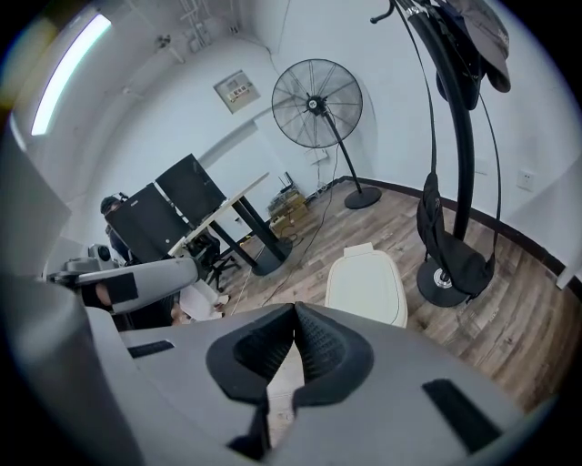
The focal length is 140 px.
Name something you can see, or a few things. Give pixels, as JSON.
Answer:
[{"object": "black metal coat stand", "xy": [465, 155]}]

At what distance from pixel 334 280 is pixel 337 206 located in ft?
4.831

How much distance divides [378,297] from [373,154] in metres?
1.574

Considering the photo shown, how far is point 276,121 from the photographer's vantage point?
115.8 cm

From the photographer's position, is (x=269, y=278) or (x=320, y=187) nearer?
(x=269, y=278)

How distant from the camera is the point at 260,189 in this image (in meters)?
2.227

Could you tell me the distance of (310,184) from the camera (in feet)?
7.556

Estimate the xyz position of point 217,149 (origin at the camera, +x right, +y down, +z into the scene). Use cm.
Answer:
(-122.0, -137.1, 182.9)

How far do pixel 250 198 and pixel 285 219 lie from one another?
754 mm

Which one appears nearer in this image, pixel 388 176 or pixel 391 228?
pixel 391 228

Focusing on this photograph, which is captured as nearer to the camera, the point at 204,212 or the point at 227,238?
the point at 204,212

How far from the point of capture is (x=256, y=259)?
1832mm

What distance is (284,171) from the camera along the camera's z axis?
216.3 centimetres

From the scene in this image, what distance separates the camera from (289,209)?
2.131m

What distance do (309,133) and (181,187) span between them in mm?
1286

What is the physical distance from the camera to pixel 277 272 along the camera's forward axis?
1398 millimetres

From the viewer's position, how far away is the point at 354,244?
112.2 centimetres

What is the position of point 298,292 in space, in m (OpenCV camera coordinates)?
(0.032, 0.450, 1.056)
